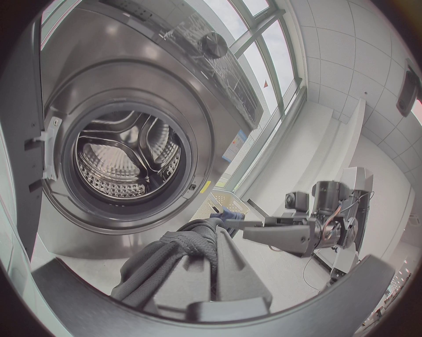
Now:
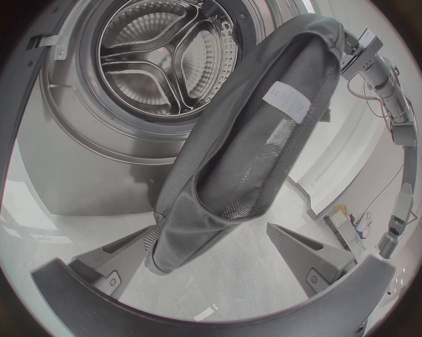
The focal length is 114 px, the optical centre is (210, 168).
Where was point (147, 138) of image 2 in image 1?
[115, 221]
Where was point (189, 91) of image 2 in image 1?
[155, 158]
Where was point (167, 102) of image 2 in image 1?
[136, 168]
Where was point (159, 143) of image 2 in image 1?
[124, 222]
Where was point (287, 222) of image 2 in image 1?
[257, 259]
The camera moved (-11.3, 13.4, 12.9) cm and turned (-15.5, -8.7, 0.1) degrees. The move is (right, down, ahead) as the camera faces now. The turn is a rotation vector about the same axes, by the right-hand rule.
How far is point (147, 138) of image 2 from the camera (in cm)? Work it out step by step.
In image 1: (115, 221)
Lens distortion: too large to triangulate
Depth ≈ 19.8 cm
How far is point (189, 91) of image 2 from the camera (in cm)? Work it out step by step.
In image 1: (155, 158)
Lens distortion: too large to triangulate
Depth ≈ 44.0 cm
